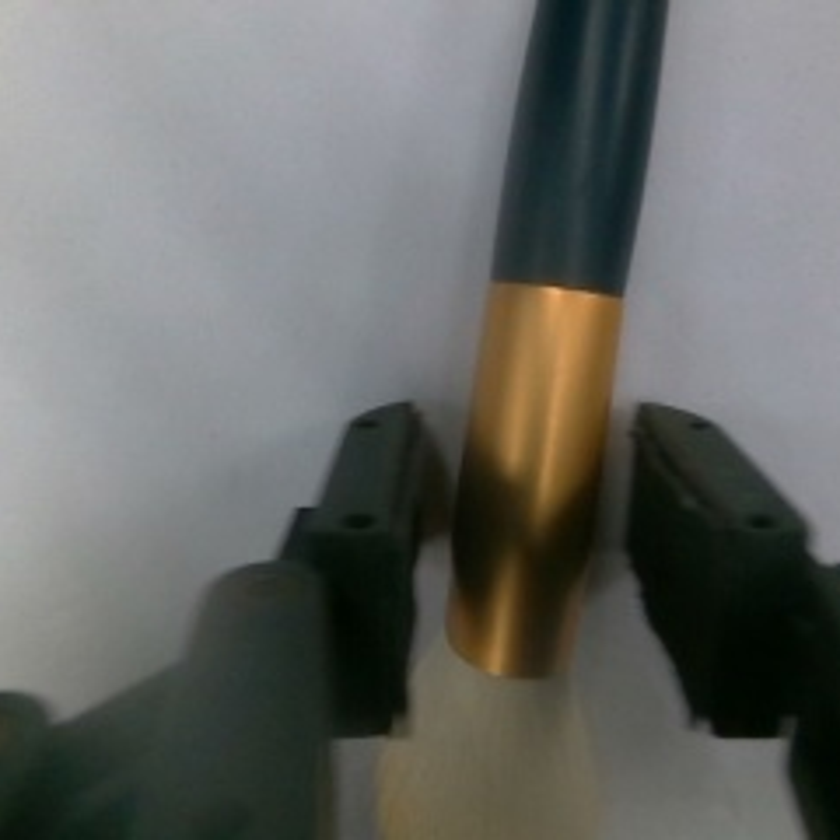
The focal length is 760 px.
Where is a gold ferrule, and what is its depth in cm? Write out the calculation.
Pixel: (547, 348)
Opposite edges: (501, 674), (557, 290)
Apparent size = √((557 − 501)² + (674 − 290)²) = 388 px
True size ≈ 4.3 cm
Distance = focal length × true size ÷ apparent size = 760 × 4.3 ÷ 388 = 8.4 cm
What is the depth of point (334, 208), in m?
0.103
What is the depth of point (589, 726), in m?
0.117
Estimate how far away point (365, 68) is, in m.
0.099
